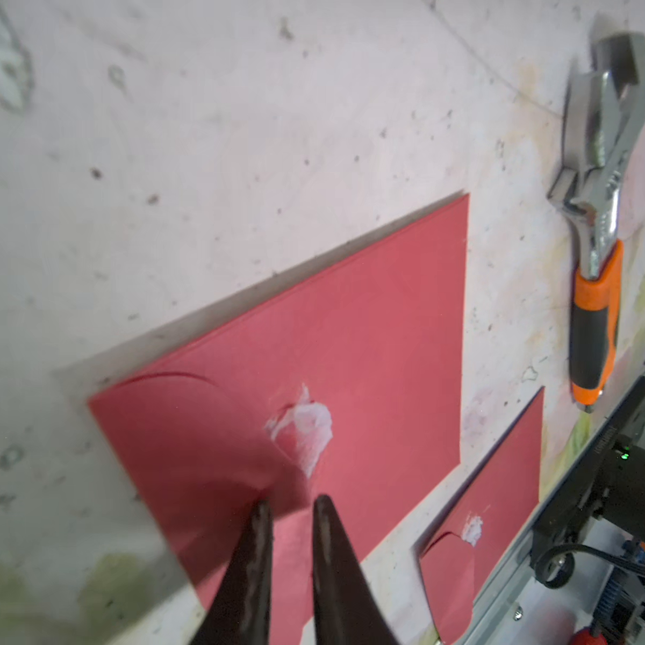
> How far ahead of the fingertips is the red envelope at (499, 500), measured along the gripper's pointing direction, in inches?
roughly 2.9 in
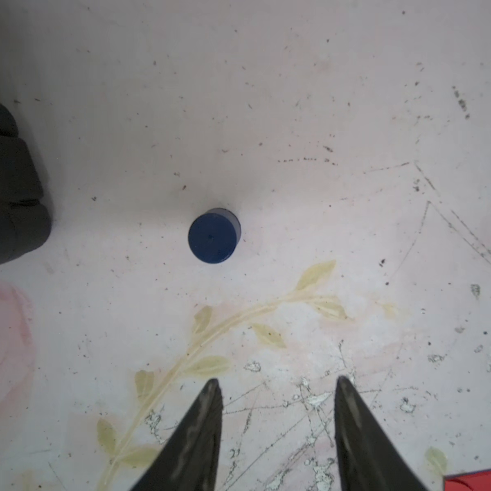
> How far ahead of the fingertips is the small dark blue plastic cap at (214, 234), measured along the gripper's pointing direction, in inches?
roughly 2.4 in
